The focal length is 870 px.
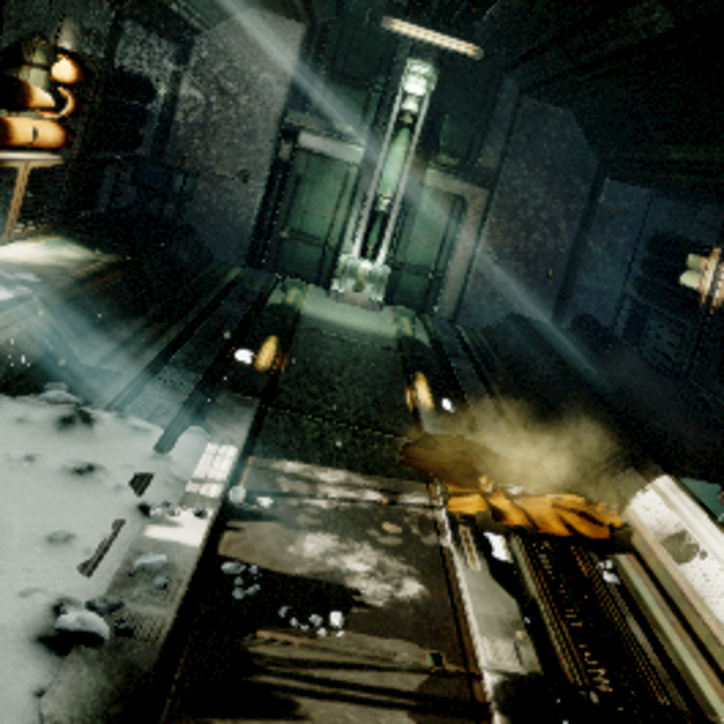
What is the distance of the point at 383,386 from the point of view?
964 centimetres

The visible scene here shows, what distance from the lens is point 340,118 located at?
14250 mm

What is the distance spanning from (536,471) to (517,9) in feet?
20.6

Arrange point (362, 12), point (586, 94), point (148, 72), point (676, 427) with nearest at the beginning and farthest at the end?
point (676, 427), point (586, 94), point (148, 72), point (362, 12)

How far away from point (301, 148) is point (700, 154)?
6.93m

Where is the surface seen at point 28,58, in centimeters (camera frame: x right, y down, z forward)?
(-319, -301, 903)

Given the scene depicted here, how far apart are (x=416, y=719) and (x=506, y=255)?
37.4 feet

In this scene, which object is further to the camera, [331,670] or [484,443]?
[484,443]

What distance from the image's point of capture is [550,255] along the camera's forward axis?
48.4 feet

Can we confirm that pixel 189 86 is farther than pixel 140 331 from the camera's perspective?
Yes

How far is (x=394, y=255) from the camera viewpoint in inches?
582

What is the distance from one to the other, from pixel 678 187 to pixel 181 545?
8827mm

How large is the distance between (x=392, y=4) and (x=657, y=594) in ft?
35.7

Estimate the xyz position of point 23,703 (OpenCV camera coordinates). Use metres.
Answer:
(-1.20, 1.24, 3.68)

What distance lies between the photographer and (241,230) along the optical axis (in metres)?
14.7

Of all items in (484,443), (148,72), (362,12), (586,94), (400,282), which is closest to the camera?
(484,443)

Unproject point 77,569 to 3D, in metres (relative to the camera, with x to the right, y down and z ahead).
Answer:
(-1.31, 0.97, 4.65)

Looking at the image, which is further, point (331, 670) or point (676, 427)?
point (676, 427)

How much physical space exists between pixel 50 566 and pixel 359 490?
244 centimetres

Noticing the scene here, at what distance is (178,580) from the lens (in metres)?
4.73

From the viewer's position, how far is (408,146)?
46.0 ft

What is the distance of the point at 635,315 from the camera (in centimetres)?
1434

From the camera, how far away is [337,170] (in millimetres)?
14449
